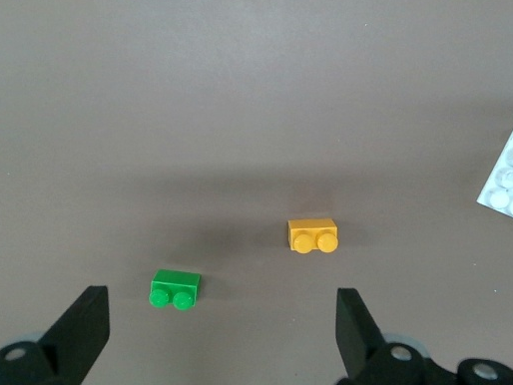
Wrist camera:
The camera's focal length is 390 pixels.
(1) The orange-yellow block near column 308, row 234 stays where it is. Does the green brick near column 173, row 287 need to be moved left or right to reach it?
Solution: Right
(2) Would the fingertips overshoot the level of the orange-yellow block near column 308, row 234 were the gripper moved 20 cm forward along its axis? Return a boolean.
Solution: False
